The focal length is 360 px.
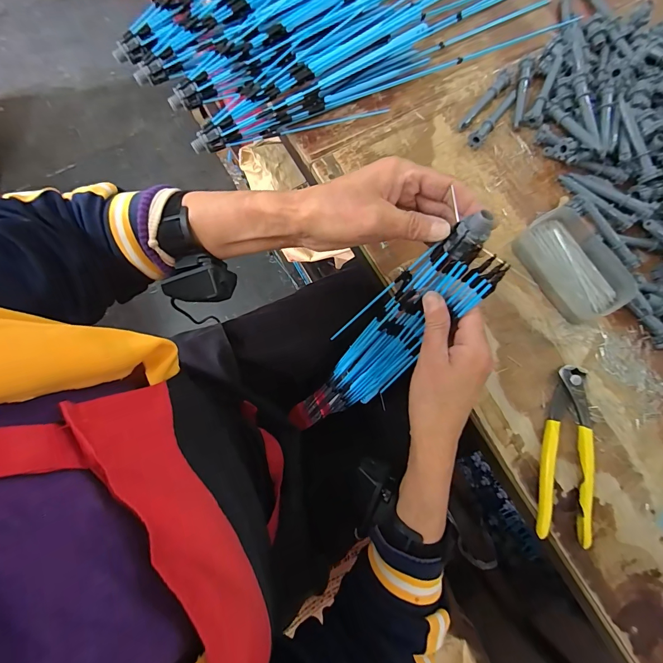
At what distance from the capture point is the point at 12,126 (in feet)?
4.629

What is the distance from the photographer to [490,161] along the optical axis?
433 millimetres

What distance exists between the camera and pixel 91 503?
0.196 m

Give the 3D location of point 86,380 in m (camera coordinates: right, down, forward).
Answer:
(-0.155, 0.031, 0.225)

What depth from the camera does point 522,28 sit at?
48.3 centimetres

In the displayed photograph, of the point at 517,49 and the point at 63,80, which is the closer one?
the point at 517,49

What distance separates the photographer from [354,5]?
440 mm

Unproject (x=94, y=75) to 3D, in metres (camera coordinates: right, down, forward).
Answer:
(-0.987, -1.066, 1.483)

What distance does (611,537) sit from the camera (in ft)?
1.132

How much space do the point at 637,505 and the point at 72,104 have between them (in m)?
2.055

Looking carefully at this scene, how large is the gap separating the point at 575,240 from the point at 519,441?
0.231 meters

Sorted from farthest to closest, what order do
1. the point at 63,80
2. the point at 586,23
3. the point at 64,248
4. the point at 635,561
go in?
the point at 63,80
the point at 586,23
the point at 635,561
the point at 64,248

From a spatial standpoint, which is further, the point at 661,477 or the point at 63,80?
the point at 63,80

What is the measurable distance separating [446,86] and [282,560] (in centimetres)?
61.7

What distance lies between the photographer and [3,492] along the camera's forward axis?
0.551 feet

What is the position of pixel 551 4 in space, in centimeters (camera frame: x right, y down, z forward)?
(30.4, -45.3, 49.4)

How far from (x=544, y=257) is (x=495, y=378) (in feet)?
0.466

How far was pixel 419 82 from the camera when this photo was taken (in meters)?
0.455

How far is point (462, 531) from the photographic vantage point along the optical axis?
101.6 centimetres

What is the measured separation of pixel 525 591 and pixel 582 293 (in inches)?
35.04

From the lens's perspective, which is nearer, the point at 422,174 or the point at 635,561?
the point at 422,174

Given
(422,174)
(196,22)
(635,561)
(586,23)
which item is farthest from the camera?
(586,23)

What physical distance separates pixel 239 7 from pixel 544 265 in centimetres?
46.7
